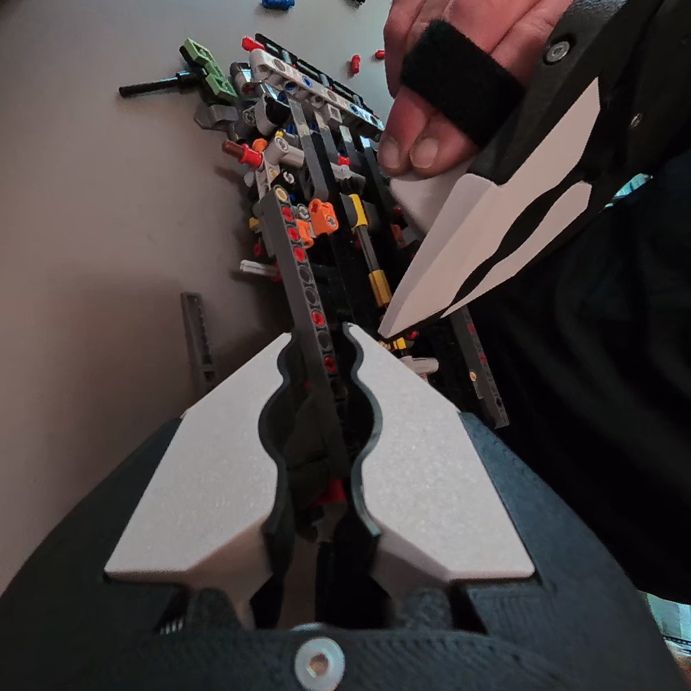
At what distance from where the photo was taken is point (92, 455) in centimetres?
13.0

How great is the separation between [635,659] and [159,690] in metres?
0.059

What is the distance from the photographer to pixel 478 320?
0.385 meters

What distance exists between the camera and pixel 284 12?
25.4 centimetres

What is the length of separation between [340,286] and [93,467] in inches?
4.29

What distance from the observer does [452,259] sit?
15.2cm

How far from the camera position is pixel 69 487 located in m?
0.123

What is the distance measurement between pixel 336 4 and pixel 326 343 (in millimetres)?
274

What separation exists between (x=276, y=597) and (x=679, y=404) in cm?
27.2

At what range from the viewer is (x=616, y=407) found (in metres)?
0.298

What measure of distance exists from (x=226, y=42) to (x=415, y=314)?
170 mm

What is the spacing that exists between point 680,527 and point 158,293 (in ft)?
1.126

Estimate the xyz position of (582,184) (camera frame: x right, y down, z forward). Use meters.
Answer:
(0.091, -0.061, 0.173)

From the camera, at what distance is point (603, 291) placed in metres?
0.322

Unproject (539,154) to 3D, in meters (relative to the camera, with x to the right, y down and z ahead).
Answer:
(0.061, -0.060, 0.142)

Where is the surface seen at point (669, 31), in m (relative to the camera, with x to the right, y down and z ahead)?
(0.096, -0.093, 0.138)

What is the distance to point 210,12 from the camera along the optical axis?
21.1 cm

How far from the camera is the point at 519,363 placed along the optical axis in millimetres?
350
